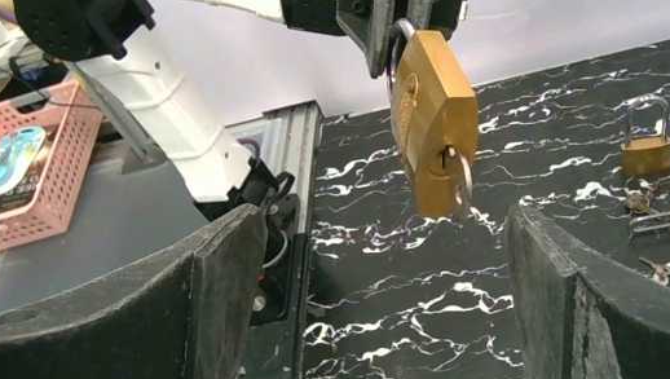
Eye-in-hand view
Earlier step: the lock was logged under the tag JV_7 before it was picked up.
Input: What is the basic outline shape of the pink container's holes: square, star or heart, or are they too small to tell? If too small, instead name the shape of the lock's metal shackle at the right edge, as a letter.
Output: U
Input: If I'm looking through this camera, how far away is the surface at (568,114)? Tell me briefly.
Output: 73.2 centimetres or so.
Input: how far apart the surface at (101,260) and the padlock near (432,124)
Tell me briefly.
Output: It's about 80.1 centimetres.
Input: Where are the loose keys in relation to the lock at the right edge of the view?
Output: Just below it, on the dark surface
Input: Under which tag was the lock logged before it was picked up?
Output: The lock was logged under the tag JV_7.
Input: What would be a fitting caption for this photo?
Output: A robot arm holds up a brass padlock with a key in it over a black marble-patterned surface.
